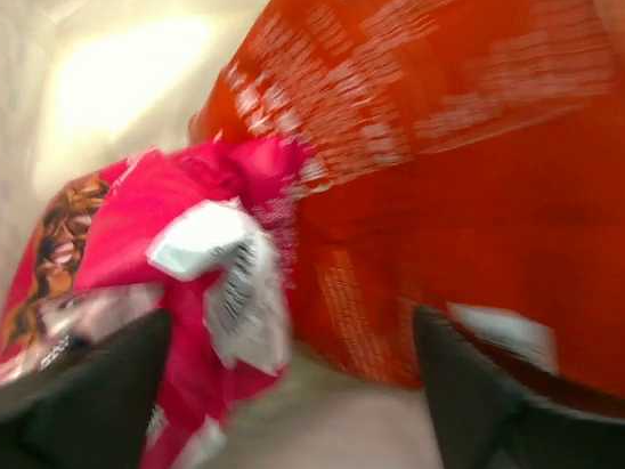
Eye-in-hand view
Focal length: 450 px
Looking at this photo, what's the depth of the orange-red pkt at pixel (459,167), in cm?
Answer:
approximately 12.4 cm
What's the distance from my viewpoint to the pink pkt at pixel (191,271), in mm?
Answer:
approximately 127 mm
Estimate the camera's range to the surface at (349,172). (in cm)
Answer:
approximately 16.4 cm
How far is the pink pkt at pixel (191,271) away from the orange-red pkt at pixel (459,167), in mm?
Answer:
approximately 81 mm
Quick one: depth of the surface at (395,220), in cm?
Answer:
approximately 15.4 cm
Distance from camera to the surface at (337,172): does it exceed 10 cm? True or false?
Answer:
true
